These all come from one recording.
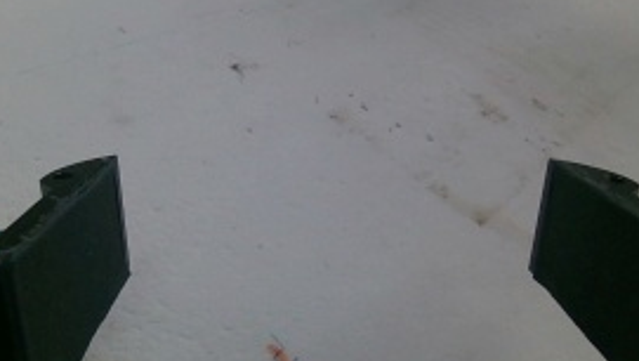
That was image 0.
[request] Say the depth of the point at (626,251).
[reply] 3.2 inches
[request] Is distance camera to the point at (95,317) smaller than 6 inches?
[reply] yes
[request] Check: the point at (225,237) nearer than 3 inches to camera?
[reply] no
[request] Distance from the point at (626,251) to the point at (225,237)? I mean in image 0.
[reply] 4.2 inches
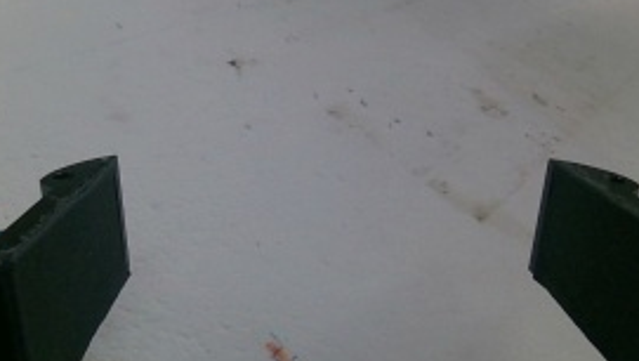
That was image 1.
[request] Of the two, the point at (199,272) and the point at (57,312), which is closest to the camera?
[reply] the point at (57,312)
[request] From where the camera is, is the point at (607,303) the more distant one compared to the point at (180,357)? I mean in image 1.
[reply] no
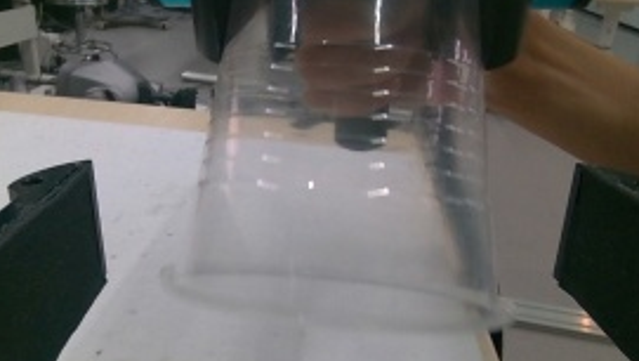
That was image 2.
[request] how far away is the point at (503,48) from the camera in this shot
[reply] 4.0 inches
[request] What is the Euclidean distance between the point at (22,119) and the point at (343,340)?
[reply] 16.6 inches
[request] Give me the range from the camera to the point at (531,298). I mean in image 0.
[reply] 6.5 inches
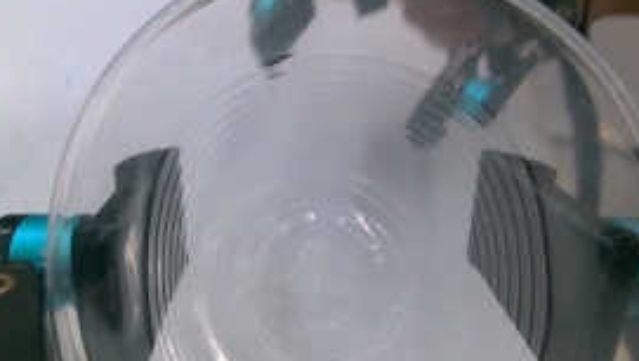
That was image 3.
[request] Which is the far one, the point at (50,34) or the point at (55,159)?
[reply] the point at (50,34)
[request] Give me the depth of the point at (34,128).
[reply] 11.7 inches
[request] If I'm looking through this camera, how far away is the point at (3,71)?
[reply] 13.1 inches
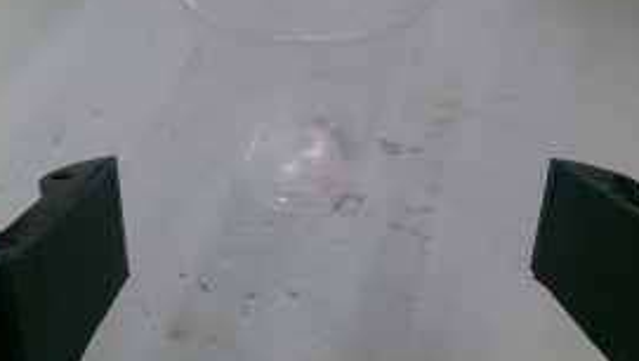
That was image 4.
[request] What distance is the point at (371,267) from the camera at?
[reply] 7.2 inches
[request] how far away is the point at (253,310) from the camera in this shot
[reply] 6.7 inches
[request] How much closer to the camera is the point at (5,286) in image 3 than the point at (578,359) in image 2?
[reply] 44.7 inches
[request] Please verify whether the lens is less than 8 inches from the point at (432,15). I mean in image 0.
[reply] no
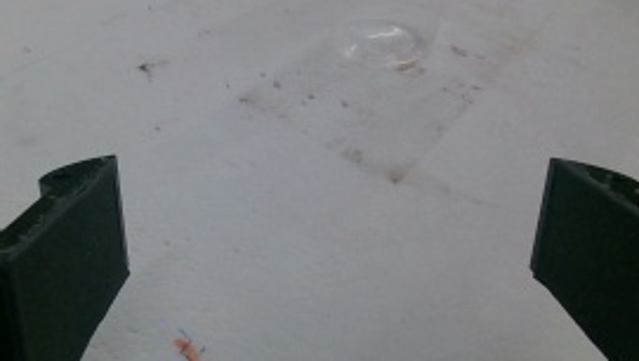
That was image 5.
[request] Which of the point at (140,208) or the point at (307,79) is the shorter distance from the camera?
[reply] the point at (140,208)
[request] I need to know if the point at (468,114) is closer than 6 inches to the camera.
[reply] no
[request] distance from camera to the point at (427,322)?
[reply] 5.6 inches
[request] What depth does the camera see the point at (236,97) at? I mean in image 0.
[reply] 8.3 inches
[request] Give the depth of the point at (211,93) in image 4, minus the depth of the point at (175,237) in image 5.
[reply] 2.7 inches
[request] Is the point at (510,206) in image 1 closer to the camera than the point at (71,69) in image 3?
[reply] yes
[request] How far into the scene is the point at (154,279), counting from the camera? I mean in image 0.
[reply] 5.5 inches
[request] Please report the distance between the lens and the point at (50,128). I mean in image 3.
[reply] 11.7 inches
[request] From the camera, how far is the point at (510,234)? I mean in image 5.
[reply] 6.6 inches
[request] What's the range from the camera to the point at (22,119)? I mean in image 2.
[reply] 20.1 inches
